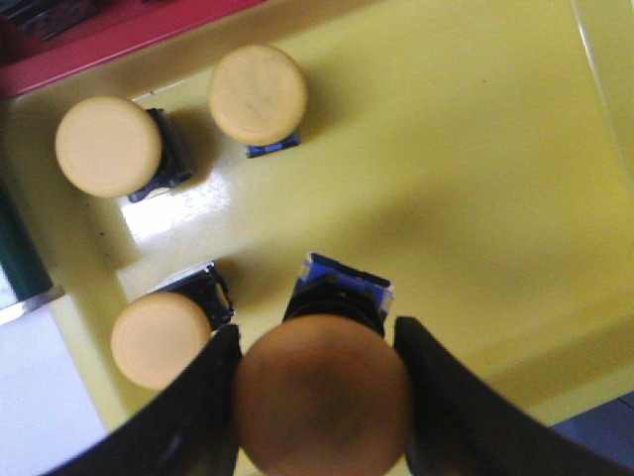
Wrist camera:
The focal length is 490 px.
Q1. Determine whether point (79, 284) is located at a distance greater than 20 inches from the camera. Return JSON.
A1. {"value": false}

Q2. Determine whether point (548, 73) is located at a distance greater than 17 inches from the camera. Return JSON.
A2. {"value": false}

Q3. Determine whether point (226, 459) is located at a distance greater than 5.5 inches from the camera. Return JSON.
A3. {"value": false}

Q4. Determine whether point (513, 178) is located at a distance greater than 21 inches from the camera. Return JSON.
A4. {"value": false}

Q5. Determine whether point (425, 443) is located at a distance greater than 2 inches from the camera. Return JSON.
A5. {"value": true}

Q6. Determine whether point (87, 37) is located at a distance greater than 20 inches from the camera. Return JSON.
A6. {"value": false}

